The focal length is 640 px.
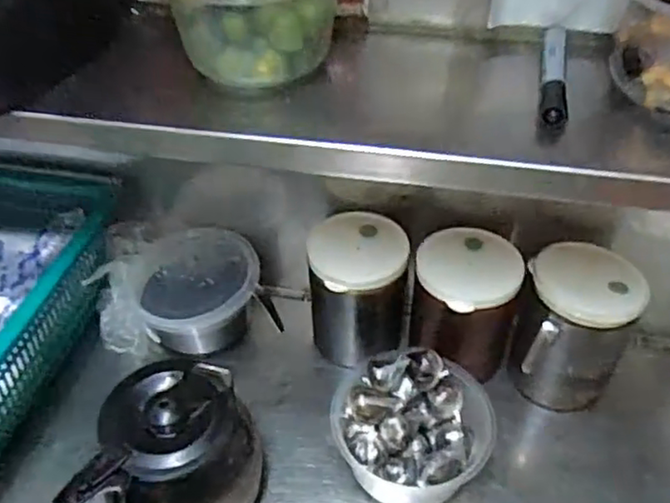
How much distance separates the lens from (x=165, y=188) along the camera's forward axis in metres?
0.785

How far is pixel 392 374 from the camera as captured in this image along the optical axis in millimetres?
584

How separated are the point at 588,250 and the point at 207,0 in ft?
1.335

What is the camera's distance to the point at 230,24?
1.504ft

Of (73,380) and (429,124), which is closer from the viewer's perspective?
(429,124)

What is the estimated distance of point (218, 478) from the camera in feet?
1.713

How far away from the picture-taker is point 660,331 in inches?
28.16

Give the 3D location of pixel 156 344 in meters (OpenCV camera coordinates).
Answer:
(-0.200, 0.104, 0.715)

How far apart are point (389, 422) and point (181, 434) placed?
0.603 feet

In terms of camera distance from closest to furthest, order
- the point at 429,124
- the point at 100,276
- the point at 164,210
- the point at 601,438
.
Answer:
1. the point at 429,124
2. the point at 601,438
3. the point at 100,276
4. the point at 164,210

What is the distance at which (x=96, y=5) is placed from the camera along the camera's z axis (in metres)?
0.563

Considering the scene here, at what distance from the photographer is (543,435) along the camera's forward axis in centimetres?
65.6

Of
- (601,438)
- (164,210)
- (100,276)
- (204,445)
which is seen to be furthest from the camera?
(164,210)

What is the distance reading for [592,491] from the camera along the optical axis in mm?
601

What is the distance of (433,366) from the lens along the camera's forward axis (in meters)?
0.581

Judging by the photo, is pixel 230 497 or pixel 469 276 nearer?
pixel 230 497

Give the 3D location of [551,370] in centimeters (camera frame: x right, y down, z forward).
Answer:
(21.6, 11.9, 64.8)

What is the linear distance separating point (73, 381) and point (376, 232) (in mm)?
363

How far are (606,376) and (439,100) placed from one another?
1.068ft

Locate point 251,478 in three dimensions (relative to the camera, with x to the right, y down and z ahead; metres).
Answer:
(-0.073, 0.200, 0.563)

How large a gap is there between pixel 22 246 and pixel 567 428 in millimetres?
632

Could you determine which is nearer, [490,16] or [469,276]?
[490,16]

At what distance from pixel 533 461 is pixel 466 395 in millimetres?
117
